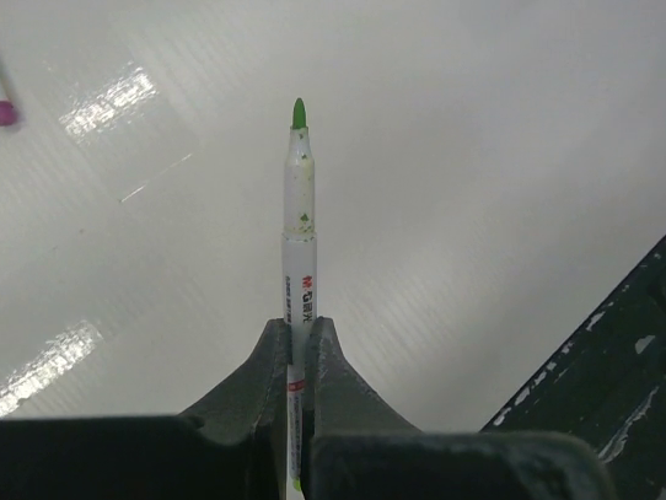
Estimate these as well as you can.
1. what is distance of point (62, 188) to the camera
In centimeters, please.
21.5
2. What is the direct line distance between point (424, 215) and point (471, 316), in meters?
0.064
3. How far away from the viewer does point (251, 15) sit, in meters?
0.247
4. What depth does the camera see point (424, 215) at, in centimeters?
26.8
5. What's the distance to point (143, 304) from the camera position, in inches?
8.7
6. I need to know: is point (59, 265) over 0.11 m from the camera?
yes
